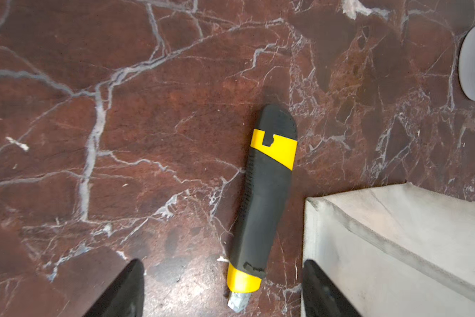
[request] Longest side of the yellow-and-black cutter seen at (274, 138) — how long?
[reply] 6.3 in
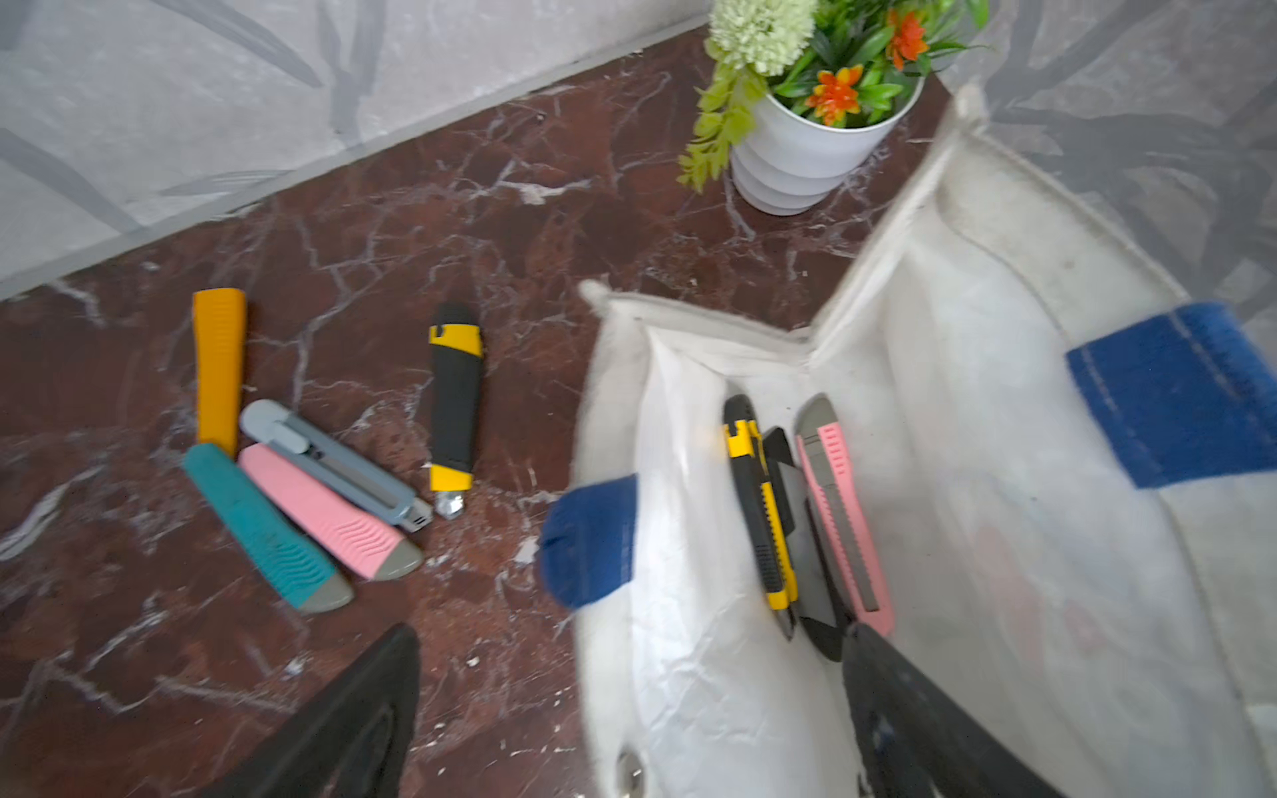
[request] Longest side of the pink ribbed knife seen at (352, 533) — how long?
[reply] 6.2 in
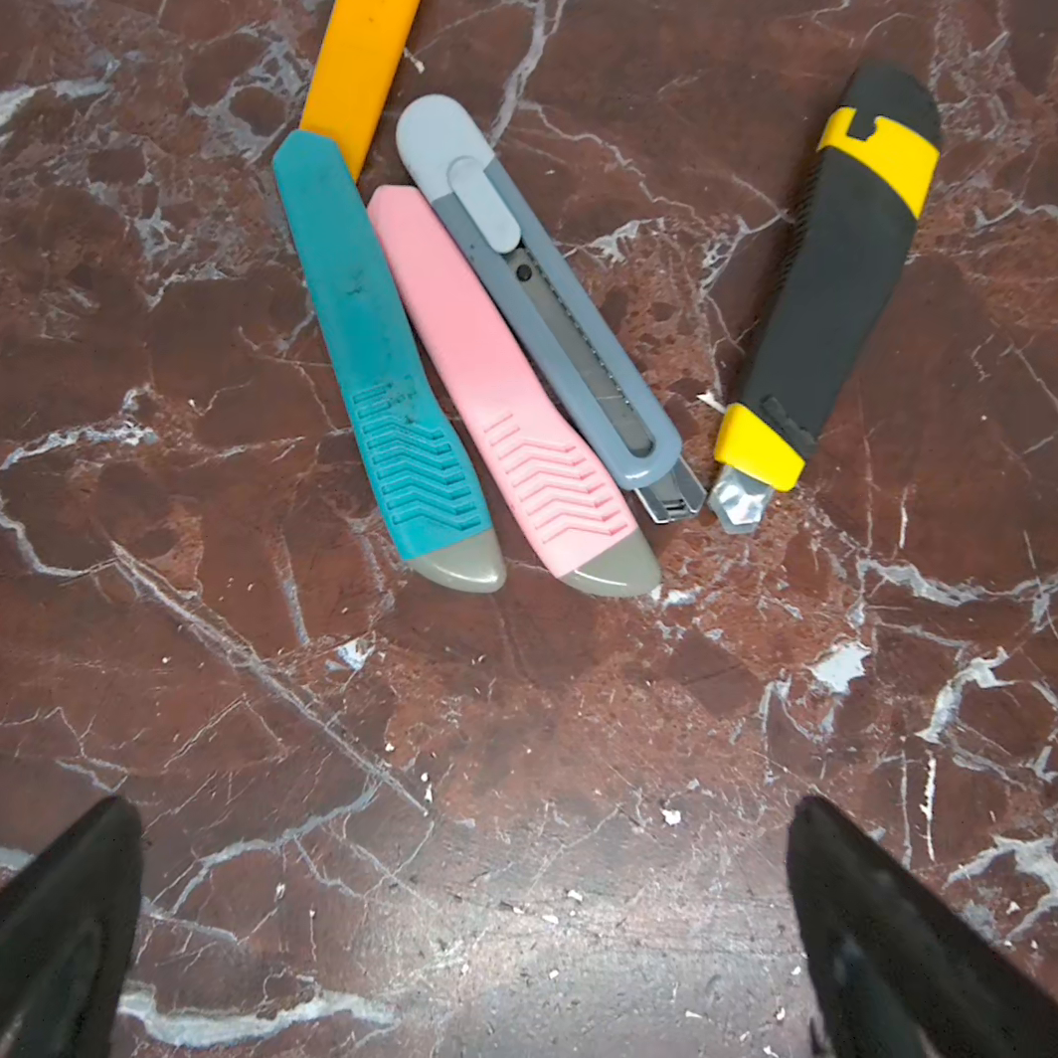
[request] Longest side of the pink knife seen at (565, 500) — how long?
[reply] 6.2 in
